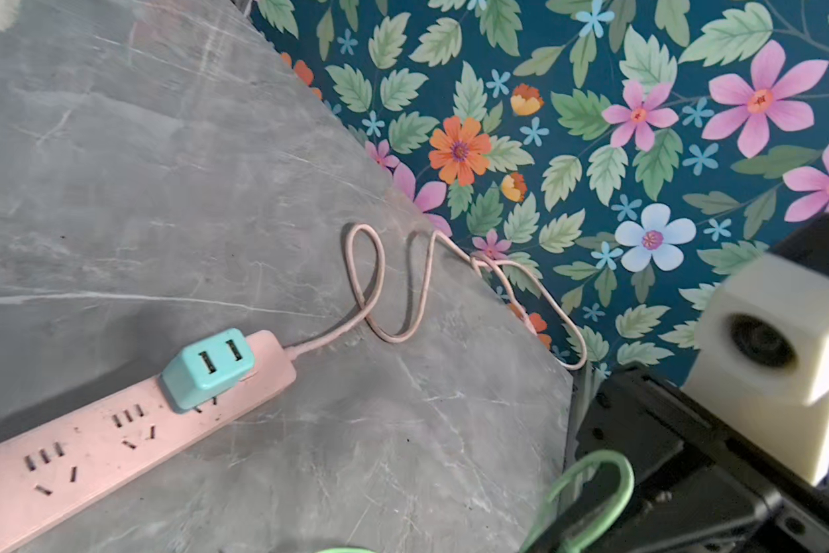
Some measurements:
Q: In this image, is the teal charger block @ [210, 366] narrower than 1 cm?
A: Nope
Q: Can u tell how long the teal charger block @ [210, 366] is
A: Approximately 5.3 cm
